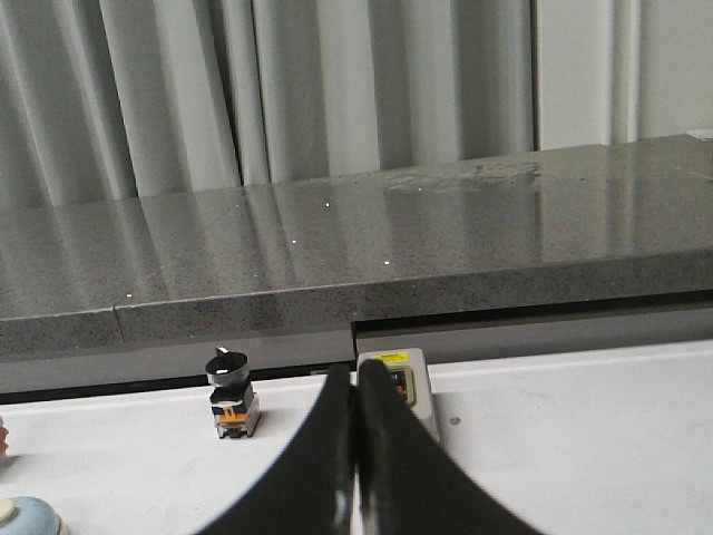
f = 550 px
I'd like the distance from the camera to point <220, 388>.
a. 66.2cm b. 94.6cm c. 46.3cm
c.
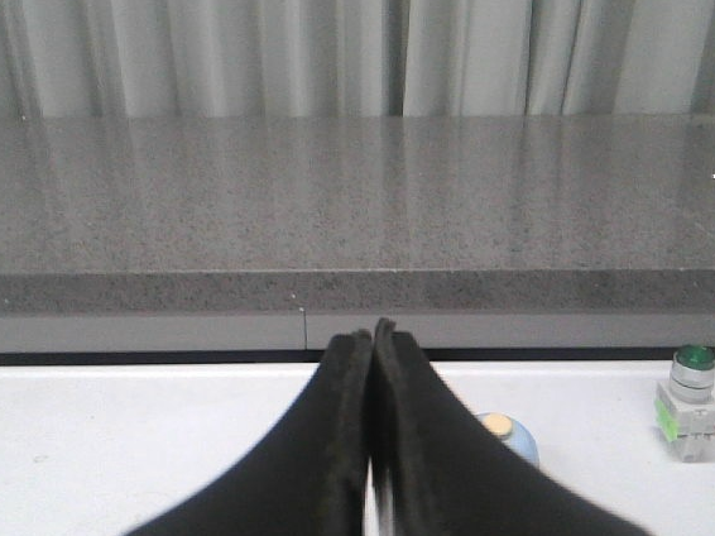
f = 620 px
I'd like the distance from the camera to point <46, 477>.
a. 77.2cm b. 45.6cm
b.
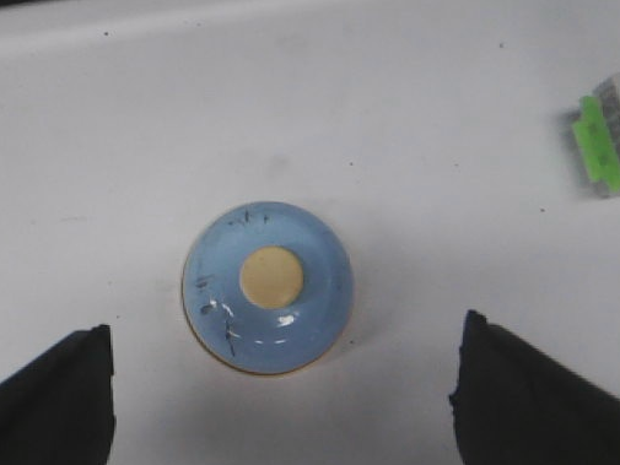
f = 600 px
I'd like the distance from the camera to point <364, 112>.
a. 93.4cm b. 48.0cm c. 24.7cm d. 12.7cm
c.
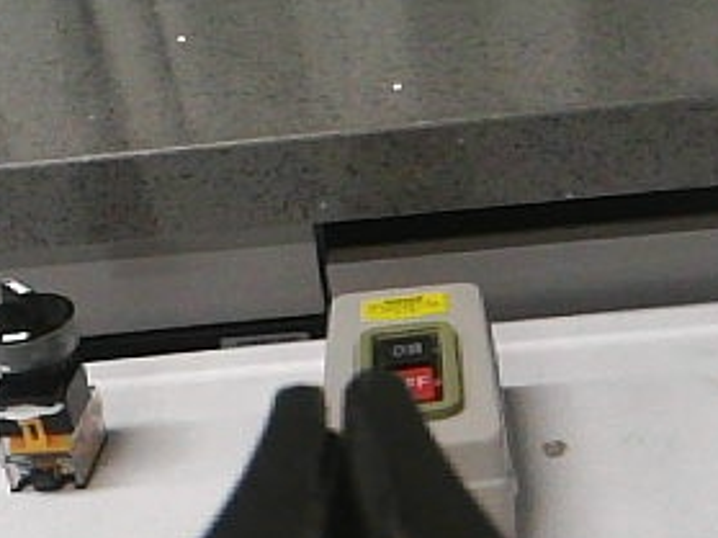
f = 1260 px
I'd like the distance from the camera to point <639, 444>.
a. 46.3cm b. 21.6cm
a.
